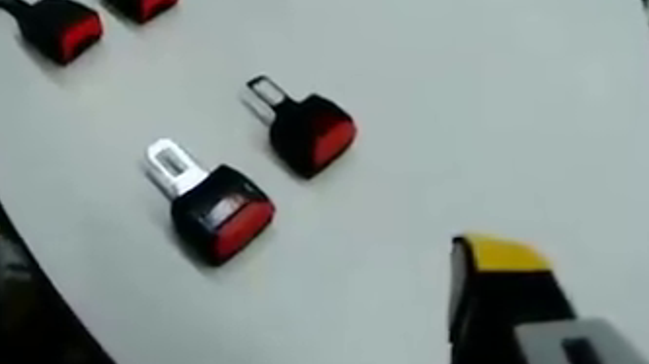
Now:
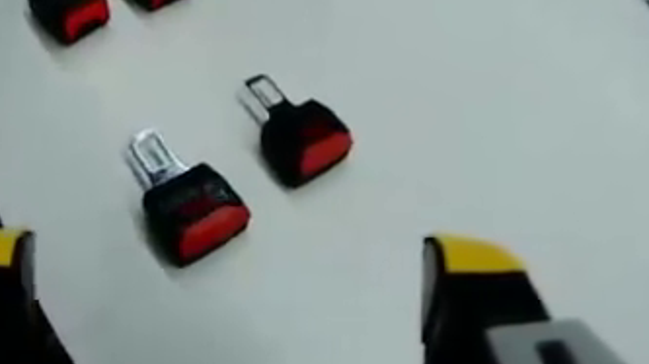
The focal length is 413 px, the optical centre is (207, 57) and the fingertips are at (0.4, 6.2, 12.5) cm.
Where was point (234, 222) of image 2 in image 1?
[262, 218]
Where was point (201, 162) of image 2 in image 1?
[221, 164]
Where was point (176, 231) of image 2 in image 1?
[208, 234]
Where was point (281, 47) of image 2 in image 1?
[273, 47]
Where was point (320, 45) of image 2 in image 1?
[309, 42]
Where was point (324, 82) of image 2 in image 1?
[319, 77]
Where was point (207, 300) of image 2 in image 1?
[245, 296]
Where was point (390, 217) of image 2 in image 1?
[402, 200]
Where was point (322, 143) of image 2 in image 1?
[330, 134]
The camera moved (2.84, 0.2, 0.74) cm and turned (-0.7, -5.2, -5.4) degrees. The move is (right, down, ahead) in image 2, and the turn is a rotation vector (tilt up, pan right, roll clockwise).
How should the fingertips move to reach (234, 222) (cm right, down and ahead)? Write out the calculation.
Same point in image 1: (262, 218)
Lens distortion: small
Corrected for the turn = (262, 218) rotated by (0.7, 5.2, 5.4) degrees = (285, 221)
Disparity in x = 285 − 234 = 51 px
Pixels from centre = 285 − 207 = 78 px
Depth = (focal length × move right − pixels from centre × move ahead) ÷ disparity = (413 × 2.84 − 78 × 0.74) ÷ 51 = (1172.92 − 57.72) ÷ 51 = 1115.2 ÷ 51 = 21.9 cm
Right of the camera ≈ 1.6 cm
Down from the camera ≈ 9.3 cm
From the fingertips = (right, down, depth) − fingertips = (1.6, 9.3, 21.9) − (0.4, 6.2, 12.5) = (1.2, 3.1, 9.4) cm
Is that point where the fingertips would close? no
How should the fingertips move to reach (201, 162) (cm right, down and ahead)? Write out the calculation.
Same point in image 1: (221, 164)
Lens distortion: small
Corrected for the turn = (221, 164) rotated by (0.7, 5.2, 5.4) degrees = (249, 162)
Disparity in x = 249 − 201 = 48 px
Pixels from centre = 249 − 207 = 42 px
Depth = (focal length × move right − pixels from centre × move ahead) ÷ disparity = (413 × 2.84 − 42 × 0.74) ÷ 48 = (1172.92 − 31.08) ÷ 48 = 1141.84 ÷ 48 = 23.8 cm
Right of the camera ≈ -0.3 cm
Down from the camera ≈ 6.2 cm
From the fingertips = (right, down, depth) − fingertips = (-0.3, 6.2, 23.8) − (0.4, 6.2, 12.5) = (-0.7, 0.0, 11.3) cm
Is that point where the fingertips would close? no
